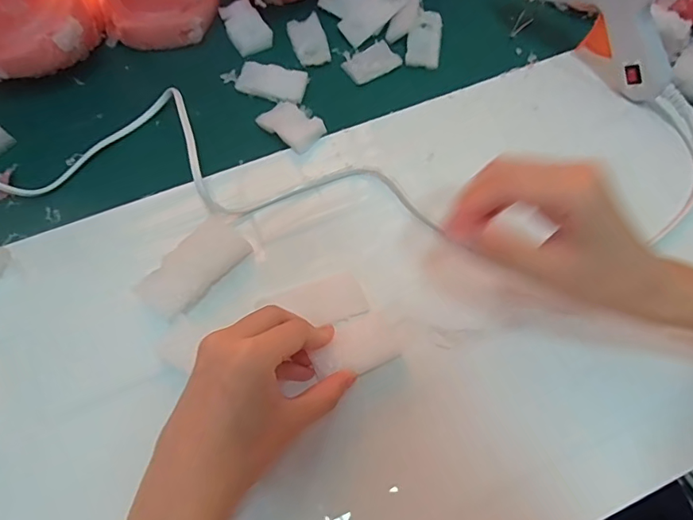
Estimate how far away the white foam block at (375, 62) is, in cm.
41.1
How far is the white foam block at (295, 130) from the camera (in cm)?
37.3
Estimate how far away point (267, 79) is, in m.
0.392
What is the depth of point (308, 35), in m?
0.415
